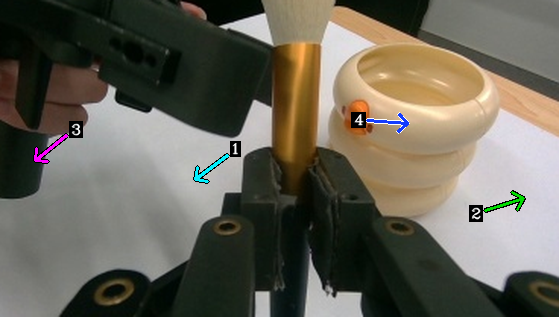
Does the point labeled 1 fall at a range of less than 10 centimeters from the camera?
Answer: no
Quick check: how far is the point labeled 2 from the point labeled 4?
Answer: 15.3 centimeters
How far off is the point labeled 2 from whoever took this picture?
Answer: 27.0 centimeters
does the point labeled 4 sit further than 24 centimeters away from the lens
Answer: no
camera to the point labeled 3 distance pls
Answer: 14.8 centimeters
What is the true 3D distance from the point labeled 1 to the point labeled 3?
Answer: 14.1 centimeters
